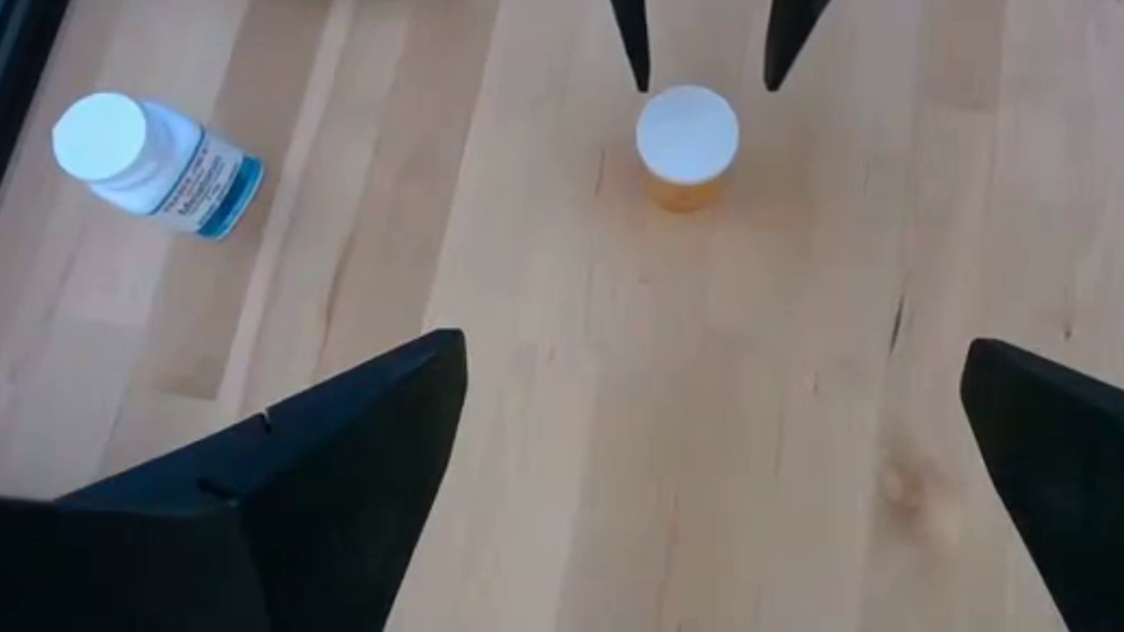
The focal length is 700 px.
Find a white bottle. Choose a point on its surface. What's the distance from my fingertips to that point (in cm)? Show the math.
Where the fingertips would meet: pixel (718, 370), depth ≈ 11.0 cm
White bottle: pixel (159, 166), depth ≈ 30.5 cm
Forward = object depth − fingertip depth = 30.5 − 11.0 = 19.5 cm
Right of the fingertips ≈ -22.6 cm
Down from the fingertips ≈ -5.5 cm
Total distance = √(forward² + right² + down²) = √(19.5² + (-22.6)² + (-5.5)²) = 30.4 cm
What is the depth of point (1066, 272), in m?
0.366
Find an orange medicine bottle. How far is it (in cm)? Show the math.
Location: (686, 148)
Opposite edges: (636, 147), (736, 147)
Span in pixels = 736 − 636 = 100 px
Physical span ≈ 4.4 cm
Depth = focal length × physical span / span in pixels = 700 × 4.4 / 100 = 30.8 cm
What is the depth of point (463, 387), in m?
0.107
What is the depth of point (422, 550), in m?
0.337
